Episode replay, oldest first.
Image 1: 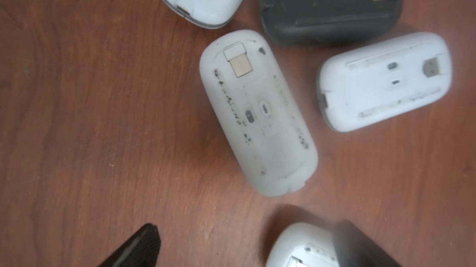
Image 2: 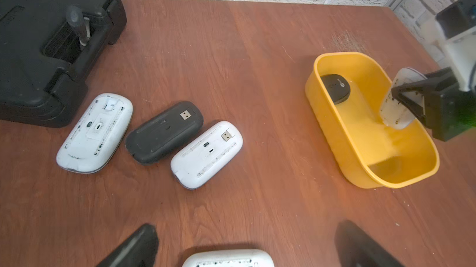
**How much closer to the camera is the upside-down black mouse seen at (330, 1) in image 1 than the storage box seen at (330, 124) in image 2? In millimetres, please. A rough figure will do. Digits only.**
203

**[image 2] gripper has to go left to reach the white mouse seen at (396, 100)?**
No

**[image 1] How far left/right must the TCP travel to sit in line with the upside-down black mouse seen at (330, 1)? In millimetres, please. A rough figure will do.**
56 right

